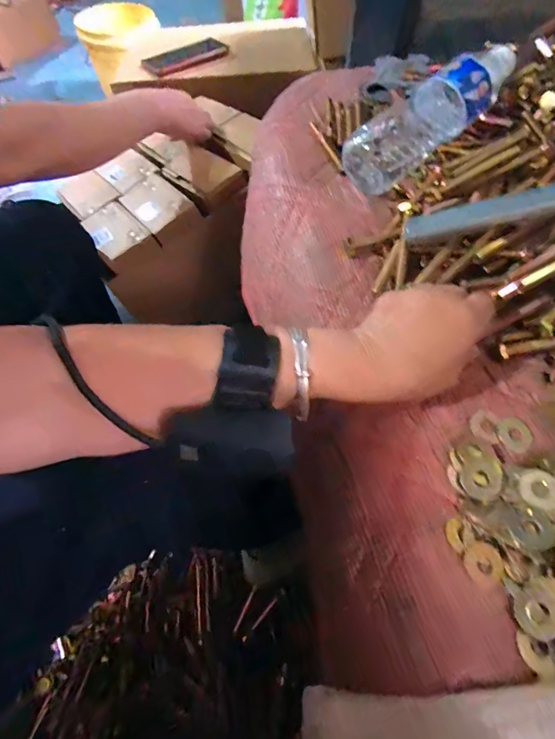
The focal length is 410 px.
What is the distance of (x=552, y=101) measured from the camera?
0.40 metres

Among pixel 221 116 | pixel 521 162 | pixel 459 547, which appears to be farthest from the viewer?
pixel 221 116

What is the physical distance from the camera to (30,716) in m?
0.55

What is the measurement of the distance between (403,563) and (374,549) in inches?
0.74

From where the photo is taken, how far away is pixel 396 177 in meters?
0.40

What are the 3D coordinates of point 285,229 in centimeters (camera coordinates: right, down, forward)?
(0.9, -14.6, 41.3)

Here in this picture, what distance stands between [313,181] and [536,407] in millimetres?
306

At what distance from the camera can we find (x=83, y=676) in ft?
1.94

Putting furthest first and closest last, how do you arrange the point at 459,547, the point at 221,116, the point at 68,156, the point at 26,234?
the point at 221,116 > the point at 26,234 > the point at 68,156 > the point at 459,547

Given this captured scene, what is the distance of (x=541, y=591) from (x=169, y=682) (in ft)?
1.89

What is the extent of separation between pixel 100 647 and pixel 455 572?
574 mm

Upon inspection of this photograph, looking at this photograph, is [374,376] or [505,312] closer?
[374,376]

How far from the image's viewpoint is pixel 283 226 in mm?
415

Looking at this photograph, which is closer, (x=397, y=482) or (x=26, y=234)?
(x=397, y=482)

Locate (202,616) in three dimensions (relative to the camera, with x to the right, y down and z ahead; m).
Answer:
(-0.111, 0.374, 0.650)

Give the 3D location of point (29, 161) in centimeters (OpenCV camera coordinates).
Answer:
(-26.7, -22.7, 44.2)

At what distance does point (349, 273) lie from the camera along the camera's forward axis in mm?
366

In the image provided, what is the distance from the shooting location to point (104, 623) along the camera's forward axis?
0.62 meters

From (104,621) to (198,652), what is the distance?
0.14 m

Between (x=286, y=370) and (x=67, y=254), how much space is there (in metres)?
0.48

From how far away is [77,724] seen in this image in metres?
0.57

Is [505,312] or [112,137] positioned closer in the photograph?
[505,312]

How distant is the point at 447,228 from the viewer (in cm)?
33.0
